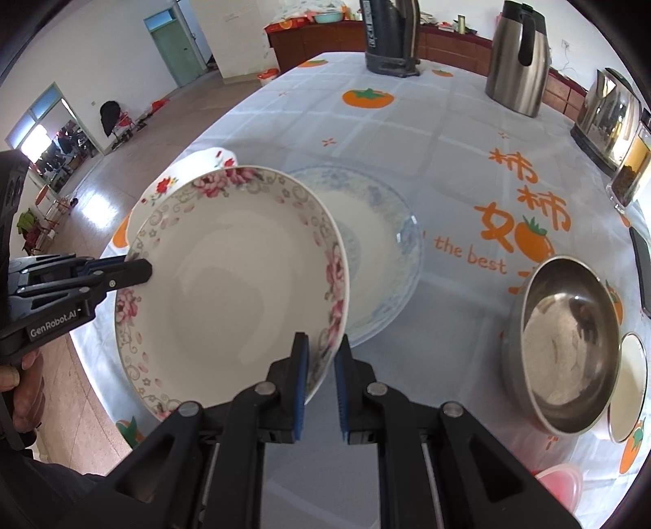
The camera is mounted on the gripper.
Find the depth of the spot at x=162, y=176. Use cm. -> It's roughly 29.9 centimetres from the lens.
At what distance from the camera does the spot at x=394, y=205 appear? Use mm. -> Estimated at 198 millimetres.
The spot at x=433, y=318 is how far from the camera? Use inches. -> Maybe 7.0 inches.
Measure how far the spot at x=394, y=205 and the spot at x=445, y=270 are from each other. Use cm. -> Looks like 7.0 centimetres.
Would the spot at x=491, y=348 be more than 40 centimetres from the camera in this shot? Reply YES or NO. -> NO
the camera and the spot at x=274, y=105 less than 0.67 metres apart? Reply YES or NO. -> YES
